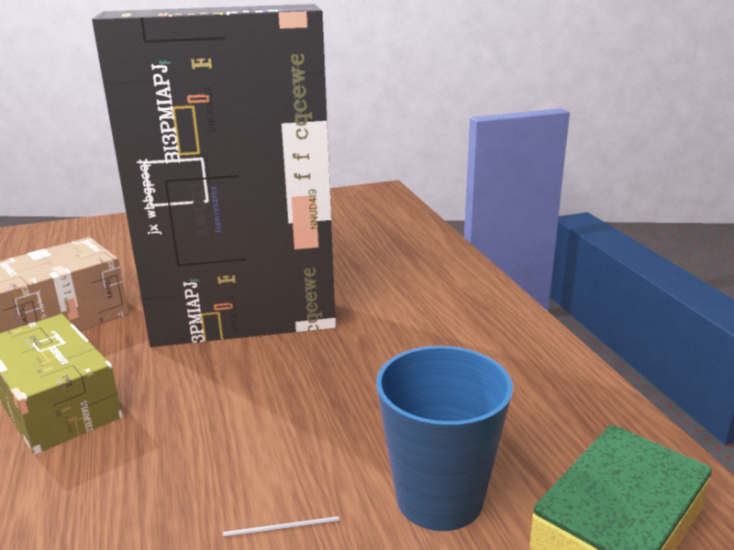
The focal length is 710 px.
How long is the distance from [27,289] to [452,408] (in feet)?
1.356

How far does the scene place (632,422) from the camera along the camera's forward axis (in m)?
0.563

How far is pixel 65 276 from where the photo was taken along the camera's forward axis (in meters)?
0.675

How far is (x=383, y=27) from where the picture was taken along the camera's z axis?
2708mm

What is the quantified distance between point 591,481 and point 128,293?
1.732ft

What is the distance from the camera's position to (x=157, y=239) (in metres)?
0.630

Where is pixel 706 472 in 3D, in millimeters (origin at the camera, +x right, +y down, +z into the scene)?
(219, 128, 459)

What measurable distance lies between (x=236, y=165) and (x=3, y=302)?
0.250 metres

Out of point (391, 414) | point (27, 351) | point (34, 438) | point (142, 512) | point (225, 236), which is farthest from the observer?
point (225, 236)

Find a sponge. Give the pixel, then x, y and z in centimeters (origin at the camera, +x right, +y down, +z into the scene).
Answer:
(621, 498), at (15.7, 13.8, 44.0)

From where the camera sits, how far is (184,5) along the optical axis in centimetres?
272.0

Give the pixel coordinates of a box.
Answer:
(223, 167)

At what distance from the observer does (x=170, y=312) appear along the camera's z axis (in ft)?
2.173

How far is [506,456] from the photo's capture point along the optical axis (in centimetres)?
53.0

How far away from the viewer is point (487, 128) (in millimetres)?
1926

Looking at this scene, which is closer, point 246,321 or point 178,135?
point 178,135

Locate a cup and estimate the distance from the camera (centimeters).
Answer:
(442,451), 42.3 centimeters

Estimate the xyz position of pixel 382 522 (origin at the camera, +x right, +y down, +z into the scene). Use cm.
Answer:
(1.0, 16.5, 47.2)

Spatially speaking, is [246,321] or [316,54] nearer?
[316,54]

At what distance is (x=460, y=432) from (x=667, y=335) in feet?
5.270
